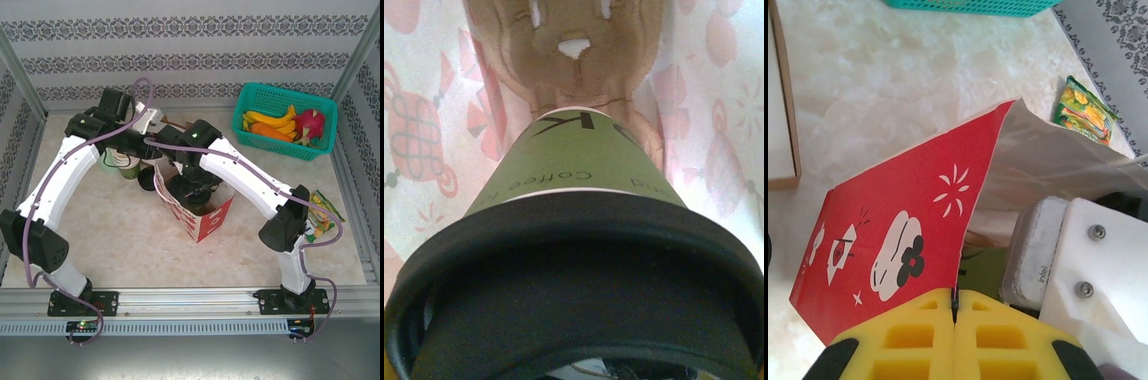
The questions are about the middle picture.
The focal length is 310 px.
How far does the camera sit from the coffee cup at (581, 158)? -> 7.8 centimeters
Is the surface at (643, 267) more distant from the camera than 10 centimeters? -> no
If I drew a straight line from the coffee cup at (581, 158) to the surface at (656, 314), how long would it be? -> 4.2 centimeters
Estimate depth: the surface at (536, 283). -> 5.2 centimeters
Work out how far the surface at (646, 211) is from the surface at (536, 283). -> 2.3 centimeters
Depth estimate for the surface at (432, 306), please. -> 6.3 centimeters
